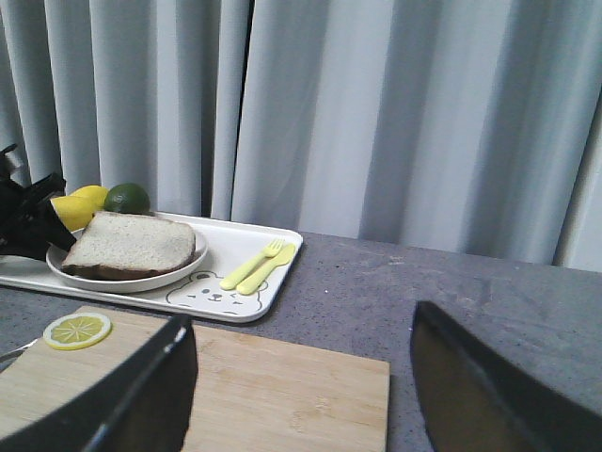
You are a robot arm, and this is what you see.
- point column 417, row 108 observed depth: 28.5in
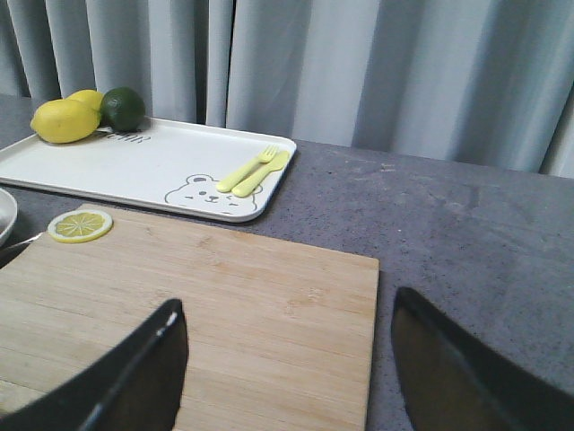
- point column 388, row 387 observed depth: 12.7in
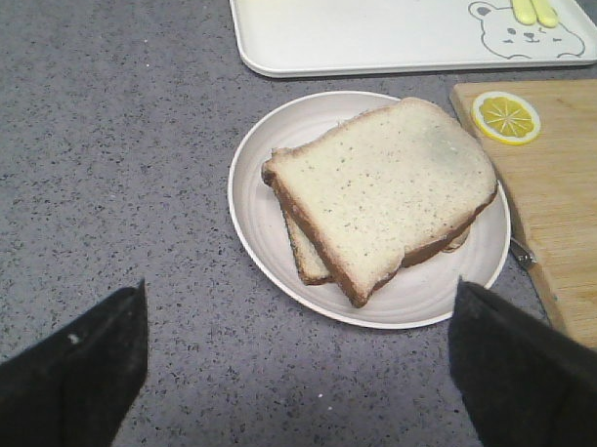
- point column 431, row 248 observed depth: 12.0in
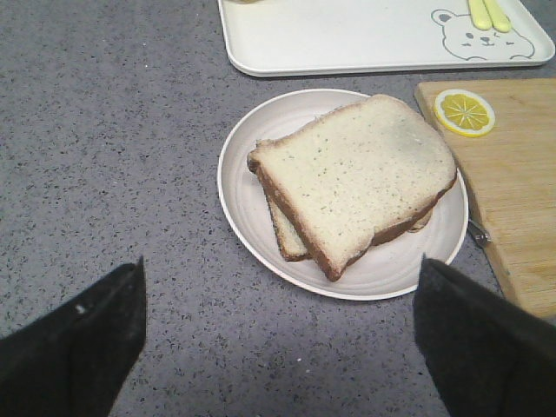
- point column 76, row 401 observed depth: 3.0in
